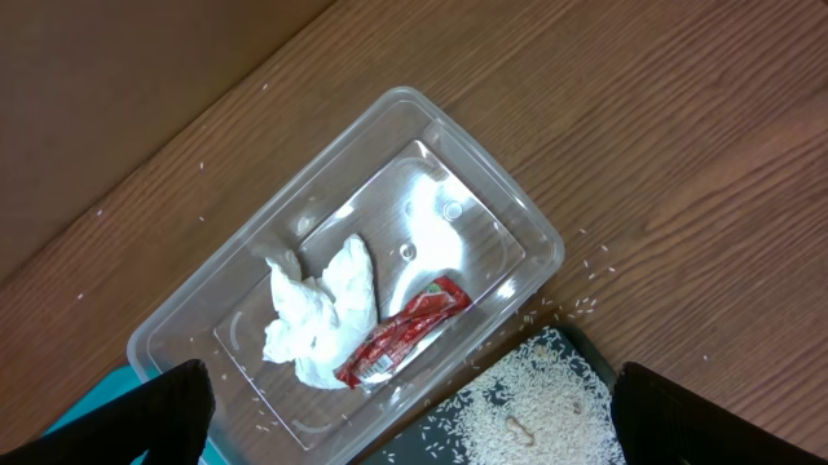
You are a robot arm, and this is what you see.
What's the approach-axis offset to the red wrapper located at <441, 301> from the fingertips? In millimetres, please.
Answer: I'd say 254 mm.
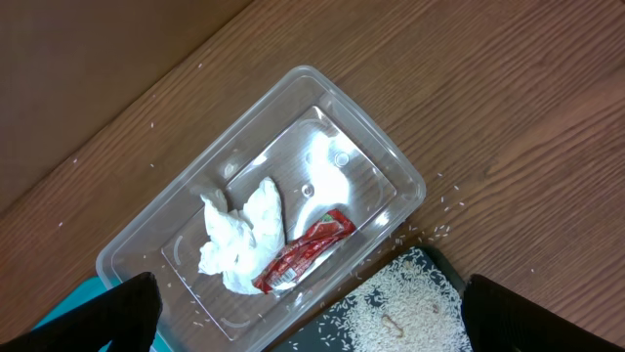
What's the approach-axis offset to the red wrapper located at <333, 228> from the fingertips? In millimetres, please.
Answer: I'd say 254 mm.
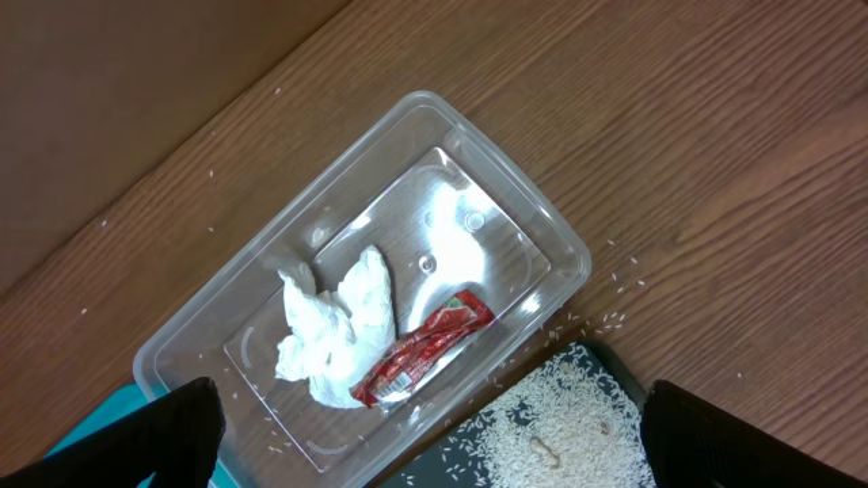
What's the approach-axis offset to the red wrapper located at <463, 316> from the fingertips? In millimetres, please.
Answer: I'd say 253 mm.
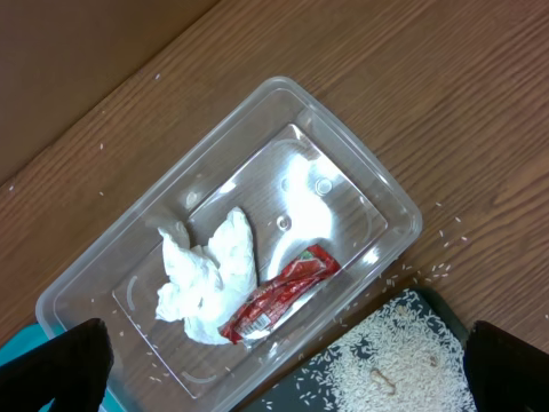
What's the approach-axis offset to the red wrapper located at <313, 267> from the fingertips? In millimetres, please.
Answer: I'd say 254 mm.
